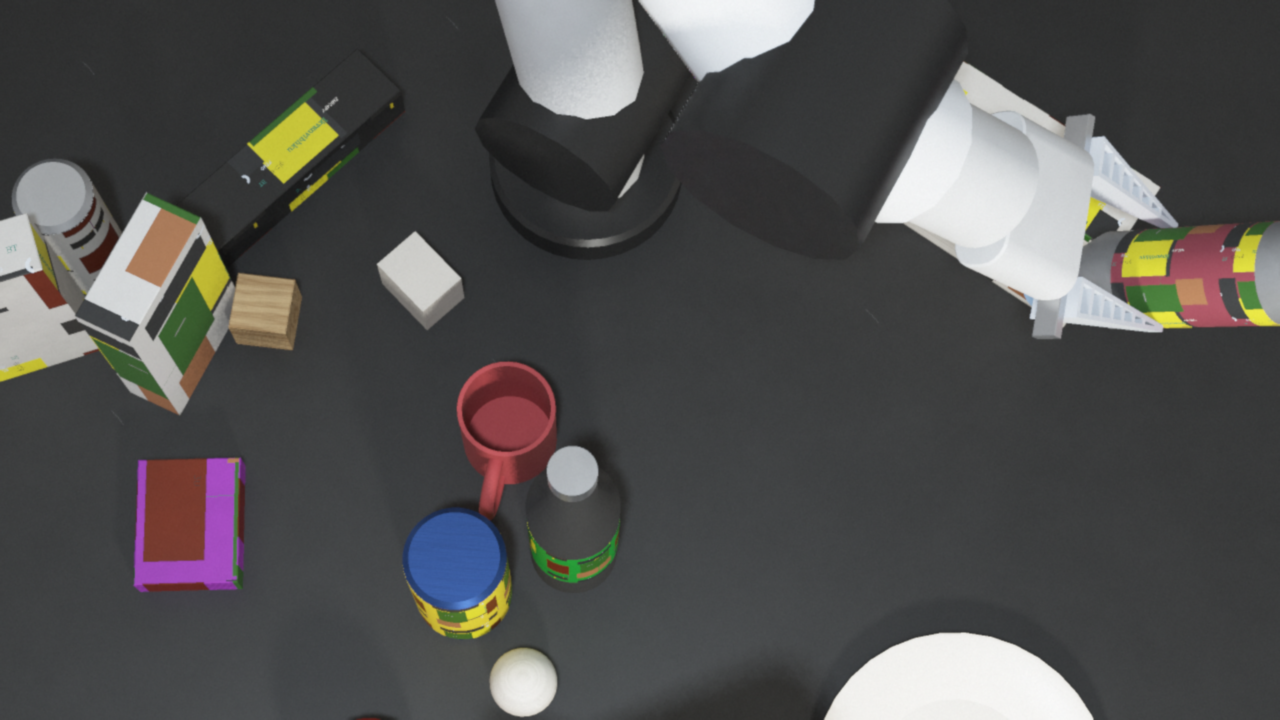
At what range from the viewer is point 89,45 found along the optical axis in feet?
5.193

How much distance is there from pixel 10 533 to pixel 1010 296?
2.374 ft

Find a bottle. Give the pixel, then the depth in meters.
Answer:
(1191, 273), 1.185 meters

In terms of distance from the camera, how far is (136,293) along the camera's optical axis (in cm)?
134.4

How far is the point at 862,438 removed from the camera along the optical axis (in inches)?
59.51

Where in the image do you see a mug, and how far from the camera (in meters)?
(506,424), 1.504 meters

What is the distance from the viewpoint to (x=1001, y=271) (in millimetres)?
1117

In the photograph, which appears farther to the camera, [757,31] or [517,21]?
[517,21]

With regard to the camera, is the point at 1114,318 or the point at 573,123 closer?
the point at 1114,318

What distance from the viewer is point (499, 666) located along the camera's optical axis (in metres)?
1.422

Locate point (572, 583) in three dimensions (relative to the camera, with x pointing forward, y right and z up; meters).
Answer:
(1.440, -0.045, -0.150)

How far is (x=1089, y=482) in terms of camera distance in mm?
1507

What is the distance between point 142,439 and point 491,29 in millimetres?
396

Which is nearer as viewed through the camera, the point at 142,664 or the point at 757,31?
the point at 757,31

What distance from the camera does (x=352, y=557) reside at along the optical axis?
1.478 meters

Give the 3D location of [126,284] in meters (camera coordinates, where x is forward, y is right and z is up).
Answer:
(1.346, -0.323, 0.047)

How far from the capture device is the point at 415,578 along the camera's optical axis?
135.1cm

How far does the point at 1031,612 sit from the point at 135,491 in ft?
2.054

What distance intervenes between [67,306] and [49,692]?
10.31 inches
